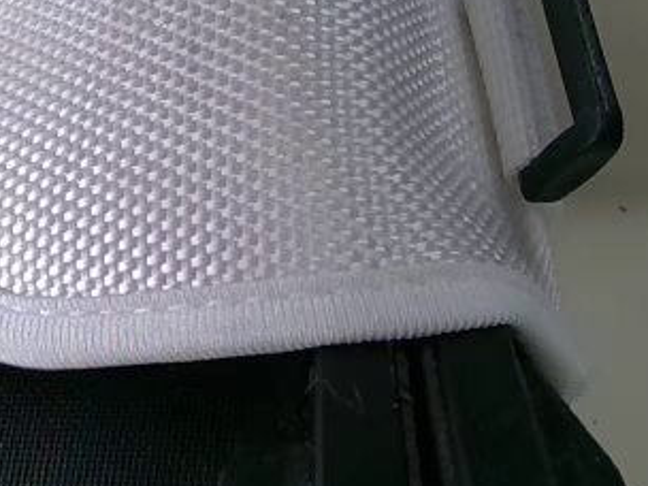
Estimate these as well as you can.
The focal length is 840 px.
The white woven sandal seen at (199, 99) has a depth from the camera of 78 mm.
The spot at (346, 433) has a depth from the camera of 63 mm.
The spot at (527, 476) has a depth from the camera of 61 mm.
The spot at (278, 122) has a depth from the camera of 77 mm.
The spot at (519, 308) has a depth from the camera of 75 mm.
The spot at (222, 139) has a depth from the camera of 76 mm.
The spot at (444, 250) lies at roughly 75 mm from the camera.
